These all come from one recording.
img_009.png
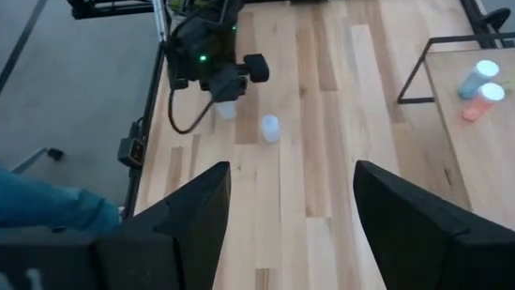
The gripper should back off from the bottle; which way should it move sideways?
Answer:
Left
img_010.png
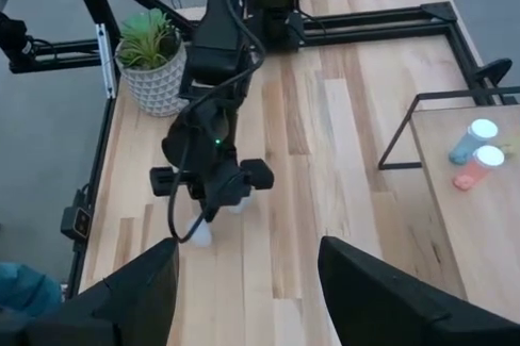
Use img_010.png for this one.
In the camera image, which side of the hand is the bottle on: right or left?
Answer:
Right
